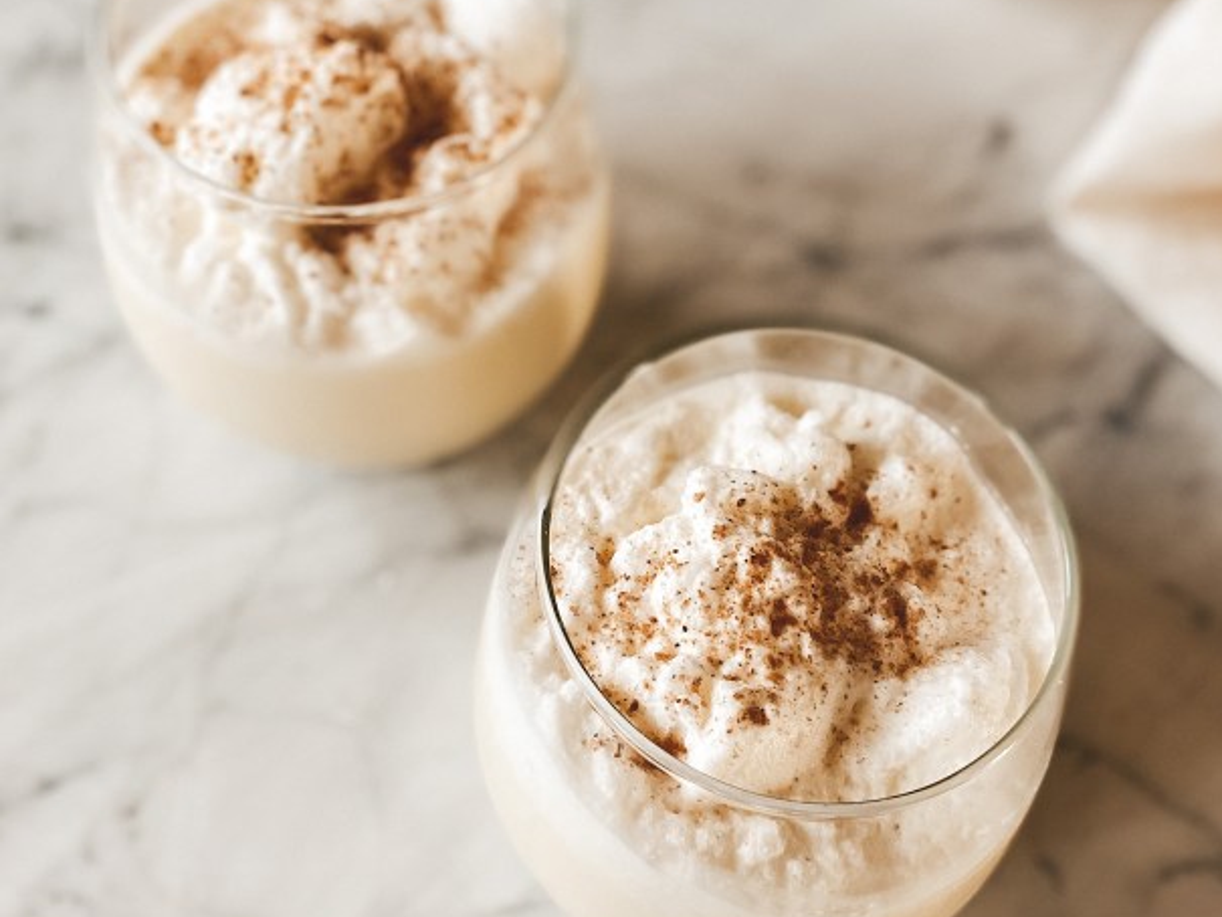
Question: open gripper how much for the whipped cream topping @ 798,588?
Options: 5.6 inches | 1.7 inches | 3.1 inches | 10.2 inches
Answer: 3.1 inches

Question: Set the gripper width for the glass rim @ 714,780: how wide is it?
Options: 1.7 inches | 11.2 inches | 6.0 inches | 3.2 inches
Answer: 3.2 inches

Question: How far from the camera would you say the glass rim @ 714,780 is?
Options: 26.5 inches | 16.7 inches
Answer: 16.7 inches

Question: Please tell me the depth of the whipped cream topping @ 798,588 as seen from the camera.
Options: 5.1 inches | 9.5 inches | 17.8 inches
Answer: 17.8 inches

